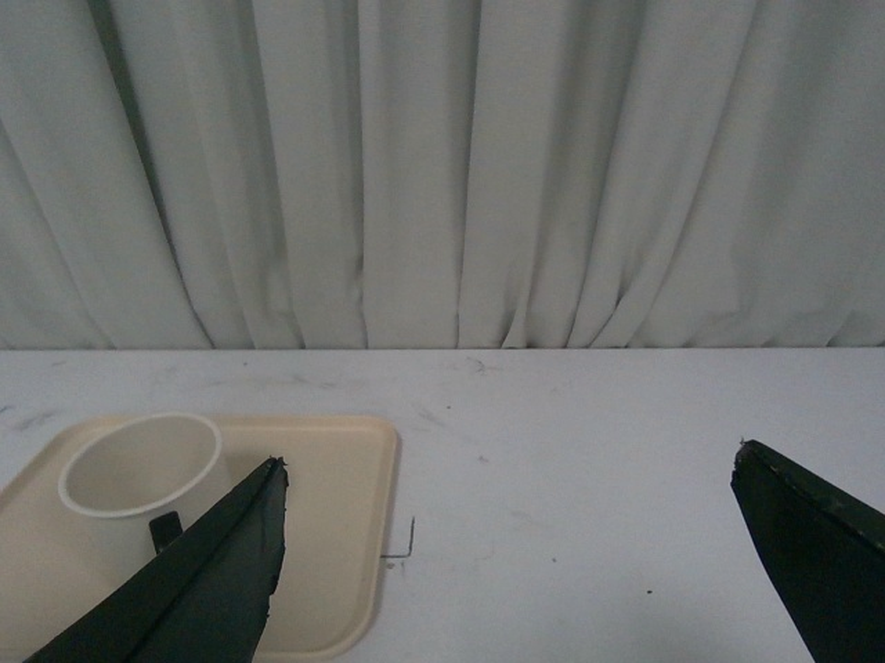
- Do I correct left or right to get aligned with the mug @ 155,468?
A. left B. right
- A
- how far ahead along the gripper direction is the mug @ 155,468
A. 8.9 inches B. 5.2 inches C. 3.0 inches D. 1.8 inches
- A
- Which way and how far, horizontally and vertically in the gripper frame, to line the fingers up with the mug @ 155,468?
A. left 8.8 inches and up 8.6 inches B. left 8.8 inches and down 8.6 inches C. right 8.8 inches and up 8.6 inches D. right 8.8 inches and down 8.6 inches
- B
